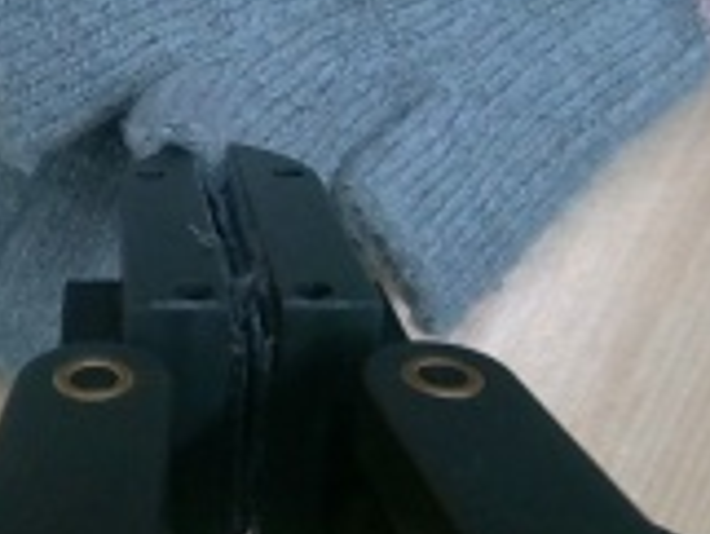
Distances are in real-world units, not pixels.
(1) Quick check: how far is the spot at pixel (663,417) from the spot at pixel (588,116)? Tell me briefly.
Solution: Approximately 5.2cm.
(2) Quick check: how far is the spot at pixel (685,461) from the spot at pixel (112,474)? Tell me briefly.
Solution: Approximately 13.3cm.
(3) Quick check: how far is the spot at pixel (610,200) from the spot at pixel (698,531)? Tell me briefly.
Solution: Approximately 5.7cm.
(4) How far off is the spot at pixel (112,474) from whoever took this picture? Answer in a sentence.
Solution: Its depth is about 6.4cm.
(5) Let me know the depth of the spot at pixel (588,116). Tell me briefly.
Solution: Roughly 16.6cm from the viewpoint.
(6) What's the distance from my viewpoint to the spot at pixel (707,77)? Tell me briefly.
Solution: Depth: 18.1cm.
(7) is the camera less than 23cm away from the spot at pixel (663,417)
Yes or no?
Solution: Yes
